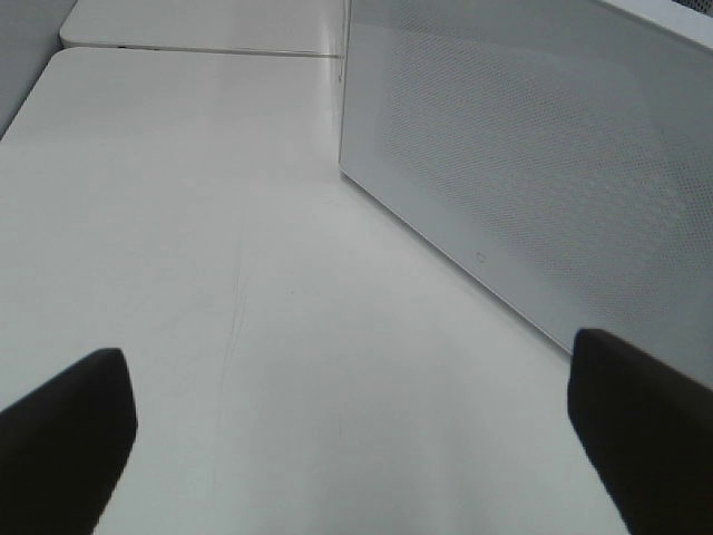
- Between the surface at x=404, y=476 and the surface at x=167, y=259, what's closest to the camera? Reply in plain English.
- The surface at x=404, y=476, by the look of it.
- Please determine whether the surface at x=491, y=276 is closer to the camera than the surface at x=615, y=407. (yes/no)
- No.
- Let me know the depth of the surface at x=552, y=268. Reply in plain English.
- About 39.7 cm from the camera.
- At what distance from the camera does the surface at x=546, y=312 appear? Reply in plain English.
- I'd say 42.5 cm.
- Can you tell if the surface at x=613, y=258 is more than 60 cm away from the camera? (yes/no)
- No.
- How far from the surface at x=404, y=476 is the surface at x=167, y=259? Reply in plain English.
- My estimate is 26.6 cm.
